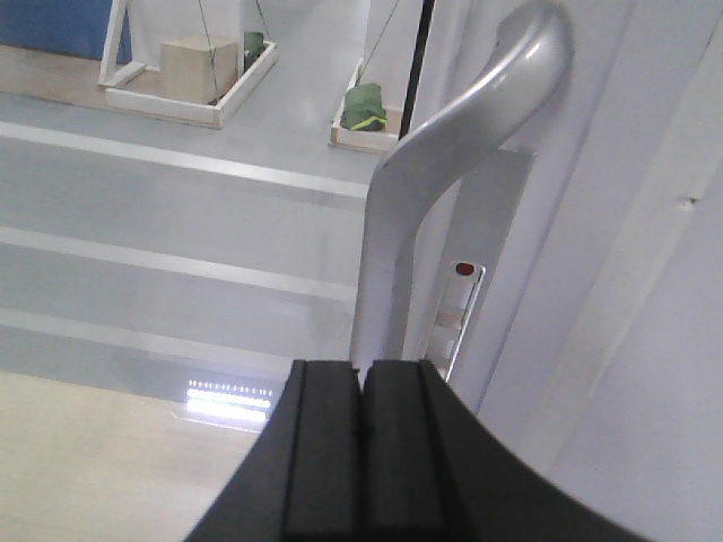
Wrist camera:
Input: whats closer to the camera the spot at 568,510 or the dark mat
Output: No dark mat in this image.
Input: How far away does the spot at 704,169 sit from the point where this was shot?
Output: 24.2 cm.
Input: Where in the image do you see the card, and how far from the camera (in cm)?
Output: No card in this image.
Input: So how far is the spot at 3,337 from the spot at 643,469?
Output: 42.1 cm.
